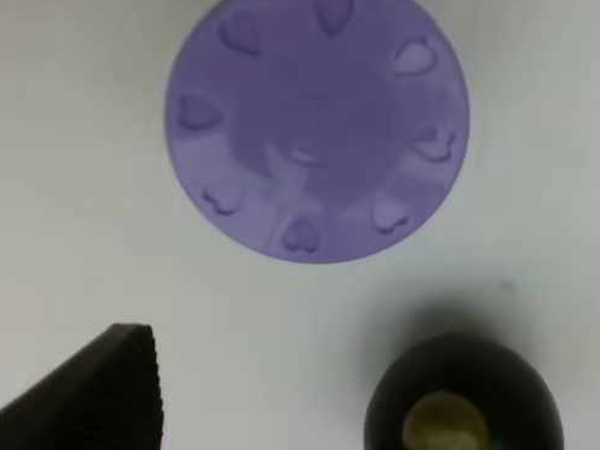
find the forward offset of the mangosteen at 464,406 from the fingertips along the gripper's pointing direction
Round it. Spell it out.
Two inches
Compared with the jaws, is the mangosteen at 464,406 on the left or the right?
Right
